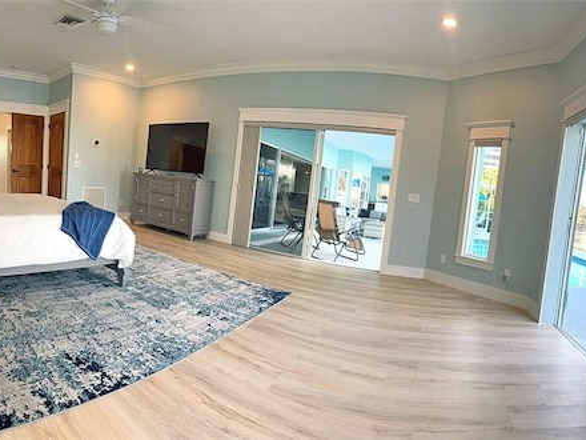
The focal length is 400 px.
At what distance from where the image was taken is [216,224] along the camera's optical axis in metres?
6.47

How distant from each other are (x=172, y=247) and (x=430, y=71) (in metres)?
4.13

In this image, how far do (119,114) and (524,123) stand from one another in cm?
643

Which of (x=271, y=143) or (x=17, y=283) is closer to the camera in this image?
(x=17, y=283)

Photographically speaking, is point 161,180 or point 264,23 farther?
point 161,180

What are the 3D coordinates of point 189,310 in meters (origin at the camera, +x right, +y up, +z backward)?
(-0.84, -0.72, -3.12)

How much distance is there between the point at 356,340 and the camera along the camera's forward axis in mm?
2971

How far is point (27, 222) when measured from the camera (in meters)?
2.86

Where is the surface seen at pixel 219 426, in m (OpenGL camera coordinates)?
(-0.33, -0.92, -1.75)

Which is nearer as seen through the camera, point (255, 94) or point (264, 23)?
point (264, 23)

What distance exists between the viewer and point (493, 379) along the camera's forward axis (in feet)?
8.47

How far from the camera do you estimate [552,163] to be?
417cm

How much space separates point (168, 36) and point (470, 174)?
408 centimetres

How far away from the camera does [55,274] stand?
3669 mm

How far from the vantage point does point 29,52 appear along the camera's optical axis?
5.79 metres

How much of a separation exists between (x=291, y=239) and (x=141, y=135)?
3.64 meters

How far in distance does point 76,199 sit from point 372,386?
21.2ft

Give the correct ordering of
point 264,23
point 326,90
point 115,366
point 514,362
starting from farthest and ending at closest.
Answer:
point 326,90, point 264,23, point 514,362, point 115,366

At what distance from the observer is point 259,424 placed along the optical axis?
180cm

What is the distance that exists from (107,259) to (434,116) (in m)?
4.27

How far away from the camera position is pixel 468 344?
3159 millimetres

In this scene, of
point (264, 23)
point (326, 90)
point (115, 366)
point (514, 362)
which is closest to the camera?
point (115, 366)

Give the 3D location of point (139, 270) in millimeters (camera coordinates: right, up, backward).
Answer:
(-1642, -531, -4076)
